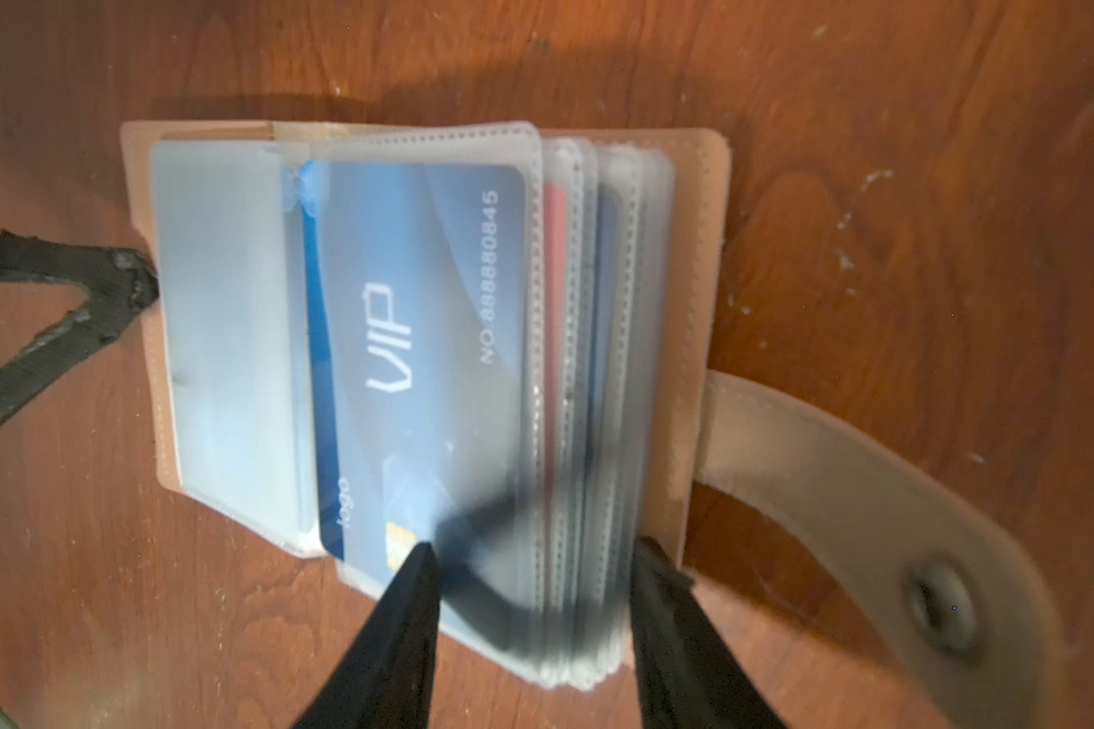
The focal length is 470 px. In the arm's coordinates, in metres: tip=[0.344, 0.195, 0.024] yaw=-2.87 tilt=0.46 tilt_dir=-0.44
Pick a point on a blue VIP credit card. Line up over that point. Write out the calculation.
Blue VIP credit card: pixel (412, 322)
Spot straight below the gripper: (541, 569)
Gap right in the picture ~ -0.021 m
Gap up in the picture ~ 0.047 m
Picture right, in the arm's axes = (cos(yaw), sin(yaw)) = (cos(-2.87), sin(-2.87)) = (-0.963, -0.268)
Picture up, in the arm's axes = (-sin(yaw), cos(yaw)) = (0.268, -0.963)
Move = gap right * picture right + gap up * picture up = -0.021 * (-0.963, -0.268) + 0.047 * (0.268, -0.963) = (0.033, -0.040) m
Goal = tip + move = (0.344, 0.195) + (0.033, -0.040) = (0.377, 0.155) m
Distance to move = sqrt(0.033**2 + (-0.040)**2) = 0.052 m
Lined up before moving (within 0.02 m)? 0.052 >= 0.02, so no
